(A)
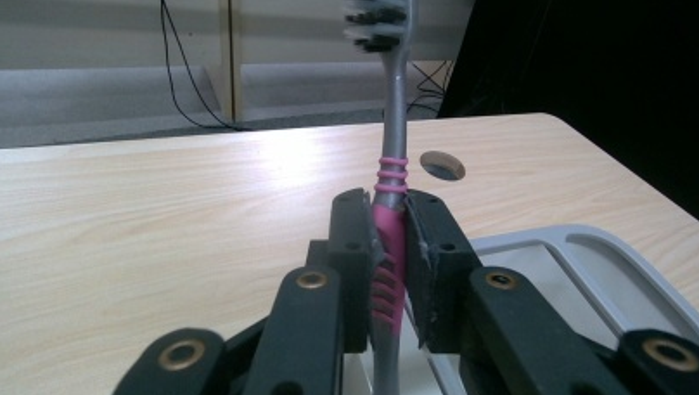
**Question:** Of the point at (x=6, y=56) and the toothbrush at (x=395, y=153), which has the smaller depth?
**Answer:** the toothbrush at (x=395, y=153)

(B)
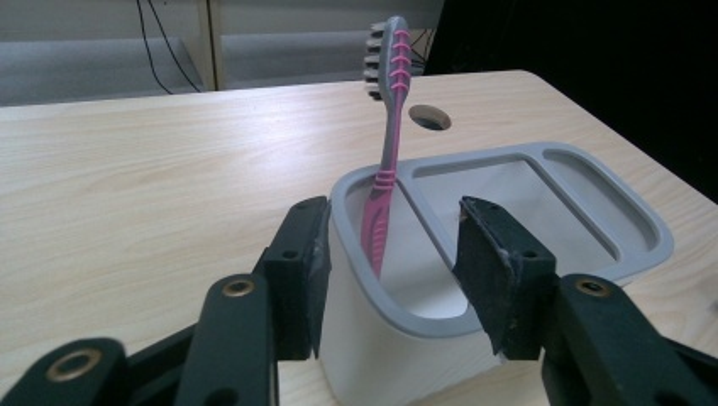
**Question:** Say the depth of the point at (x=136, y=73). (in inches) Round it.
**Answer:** 53 in

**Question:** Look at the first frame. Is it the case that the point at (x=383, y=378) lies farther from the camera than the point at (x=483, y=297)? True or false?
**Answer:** true

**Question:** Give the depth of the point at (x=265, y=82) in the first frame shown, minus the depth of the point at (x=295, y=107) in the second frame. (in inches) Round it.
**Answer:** 52 in

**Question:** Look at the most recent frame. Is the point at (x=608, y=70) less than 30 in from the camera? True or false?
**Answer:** false

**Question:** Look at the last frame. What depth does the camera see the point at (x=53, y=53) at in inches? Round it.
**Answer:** 53 in

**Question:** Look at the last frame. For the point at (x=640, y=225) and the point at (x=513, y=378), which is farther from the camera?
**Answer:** the point at (x=513, y=378)

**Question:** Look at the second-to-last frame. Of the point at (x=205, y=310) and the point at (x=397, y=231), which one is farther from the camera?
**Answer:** the point at (x=205, y=310)

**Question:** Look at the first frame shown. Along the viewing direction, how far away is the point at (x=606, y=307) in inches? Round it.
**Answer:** 6 in

